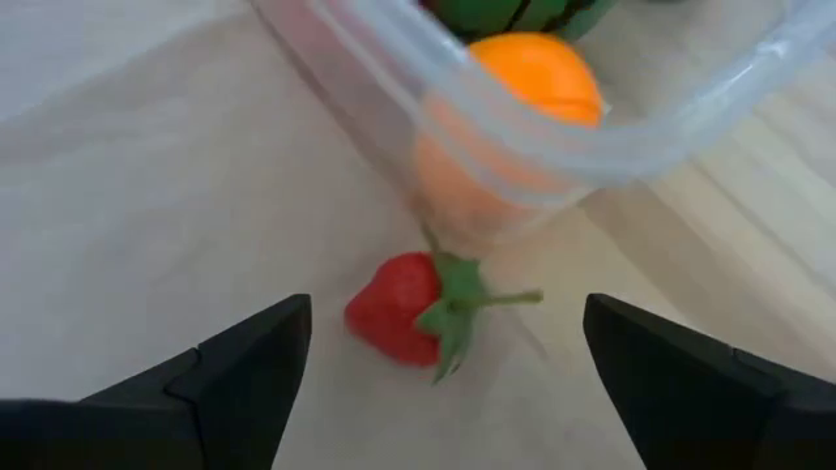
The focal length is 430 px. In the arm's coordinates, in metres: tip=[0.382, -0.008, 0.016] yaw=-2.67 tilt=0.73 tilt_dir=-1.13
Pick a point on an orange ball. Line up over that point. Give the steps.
Orange ball: pixel (532, 63)
Spot straight below the gripper: (451, 317)
Gap right in the image ≈ 0.020 m
Gap up in the image ≈ 0.062 m
Image right, in the arm's axes = (cos(yaw), sin(yaw)) = (cos(-2.67), sin(-2.67)) = (-0.891, -0.454)
Image up, in the arm's axes = (-sin(yaw), cos(yaw)) = (0.454, -0.891)
Move = gap right × image right + gap up × image up = 0.020 × (-0.891, -0.454) + 0.062 × (0.454, -0.891) = (0.010, -0.064) m
New position = tip + move = (0.382, -0.008) + (0.010, -0.064) = (0.392, -0.072) m
Length of the move = √(0.010² + (-0.064)²) = 0.065 m
Already lined up (within 0.02 m)? 0.065 ≥ 0.02, so no
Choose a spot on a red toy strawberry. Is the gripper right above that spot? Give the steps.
Red toy strawberry: pixel (410, 312)
Spot straight below the gripper: (451, 317)
Gap right in the image ≈ -0.012 m
Gap up in the image ≈ 0.001 m
Image right, in the arm's axes = (cos(yaw), sin(yaw)) = (cos(-2.67), sin(-2.67)) = (-0.891, -0.454)
Image up, in the arm's axes = (-sin(yaw), cos(yaw)) = (0.454, -0.891)
Move = gap right × image right + gap up × image up = -0.012 × (-0.891, -0.454) + 0.001 × (0.454, -0.891) = (0.011, 0.005) m
New position = tip + move = (0.382, -0.008) + (0.011, 0.005) = (0.393, -0.003) m
Length of the move = √(0.011² + 0.005²) = 0.012 m
Lined up (within 0.02 m)? 0.012 < 0.02, so yes
